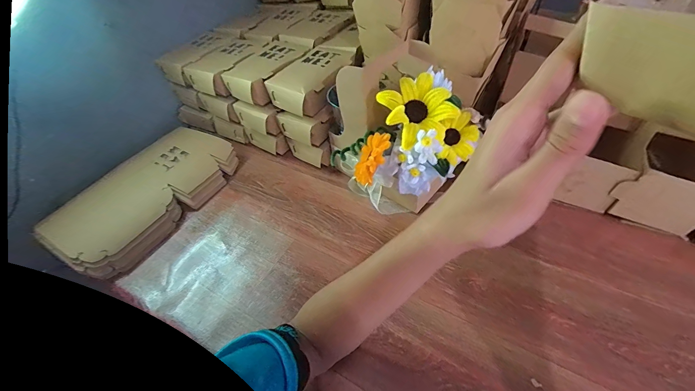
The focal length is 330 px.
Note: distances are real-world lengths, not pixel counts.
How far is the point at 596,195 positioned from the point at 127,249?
0.71 metres

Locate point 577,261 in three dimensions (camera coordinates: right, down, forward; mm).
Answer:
(313, 90, 443)

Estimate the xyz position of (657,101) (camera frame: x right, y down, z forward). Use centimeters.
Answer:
(13.9, -4.3, 14.6)

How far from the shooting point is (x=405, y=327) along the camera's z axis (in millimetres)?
408

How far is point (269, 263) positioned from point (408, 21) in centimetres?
42.6

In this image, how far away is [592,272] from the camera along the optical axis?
0.43 m

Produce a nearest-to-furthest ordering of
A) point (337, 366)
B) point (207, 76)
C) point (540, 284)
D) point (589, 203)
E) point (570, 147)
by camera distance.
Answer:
point (570, 147)
point (337, 366)
point (540, 284)
point (589, 203)
point (207, 76)

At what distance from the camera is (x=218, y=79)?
592mm

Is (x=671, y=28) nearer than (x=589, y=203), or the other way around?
(x=671, y=28)

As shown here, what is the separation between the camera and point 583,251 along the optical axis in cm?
45.0

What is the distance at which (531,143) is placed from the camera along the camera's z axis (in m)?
0.18

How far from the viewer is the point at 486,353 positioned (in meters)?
0.38

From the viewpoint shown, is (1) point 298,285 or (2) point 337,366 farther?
(1) point 298,285

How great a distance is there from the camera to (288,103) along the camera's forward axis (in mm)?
538

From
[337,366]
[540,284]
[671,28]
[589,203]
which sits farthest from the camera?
[589,203]

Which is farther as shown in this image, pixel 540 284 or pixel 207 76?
pixel 207 76

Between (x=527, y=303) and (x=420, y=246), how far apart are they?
0.27 metres

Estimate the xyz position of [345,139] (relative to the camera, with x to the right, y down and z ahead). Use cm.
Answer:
(-0.4, -9.0, 51.9)

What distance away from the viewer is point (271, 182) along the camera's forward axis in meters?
0.61

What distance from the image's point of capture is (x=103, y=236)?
1.615ft

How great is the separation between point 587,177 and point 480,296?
9.24 inches

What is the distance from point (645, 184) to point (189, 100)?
2.627 ft

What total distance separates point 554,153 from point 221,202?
545mm
